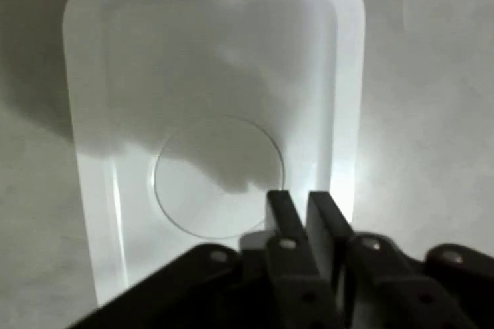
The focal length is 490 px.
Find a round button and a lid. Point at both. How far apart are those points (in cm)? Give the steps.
Round button: at (202, 192), depth ≈ 18.9 cm
Lid: at (163, 73), depth ≈ 17.5 cm
Gap across the image ≈ 4.5 cm
Depth gap = 18.9 − 17.5 = 1.4 cm
Straight-line distance = √(gap across the image² + depth gap²) = √(4.5² + 1.4²) = 4.7 cm
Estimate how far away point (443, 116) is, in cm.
36.3
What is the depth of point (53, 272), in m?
0.38
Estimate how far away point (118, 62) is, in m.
0.17
